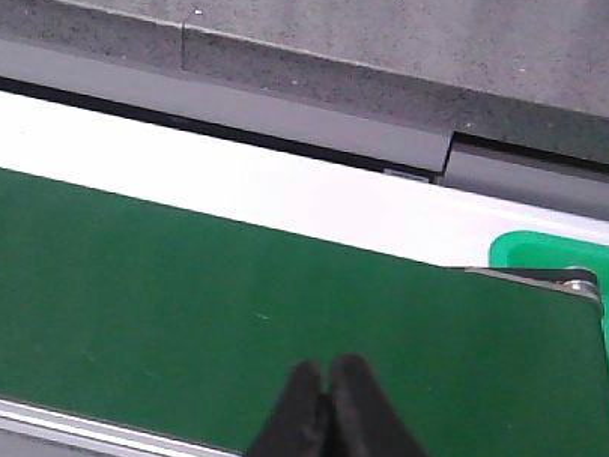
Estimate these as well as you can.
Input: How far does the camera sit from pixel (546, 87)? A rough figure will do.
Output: approx. 56 cm
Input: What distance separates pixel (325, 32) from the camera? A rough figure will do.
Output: approx. 58 cm
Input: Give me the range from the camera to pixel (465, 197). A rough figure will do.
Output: approx. 59 cm
